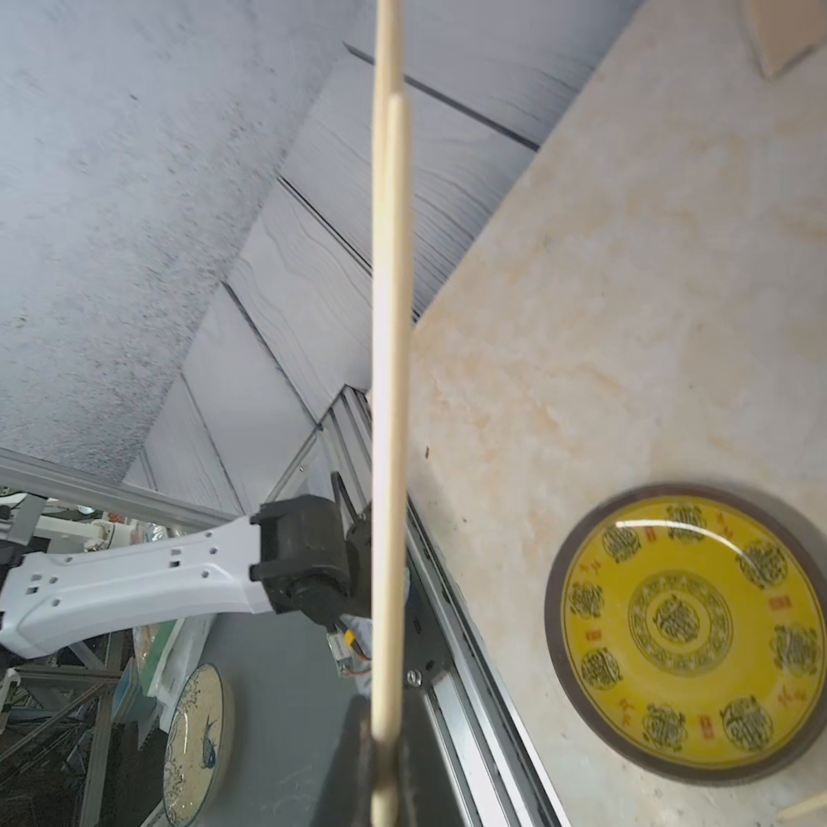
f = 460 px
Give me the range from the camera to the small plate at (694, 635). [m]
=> It's about 0.264 m away.
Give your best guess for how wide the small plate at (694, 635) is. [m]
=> About 0.148 m.
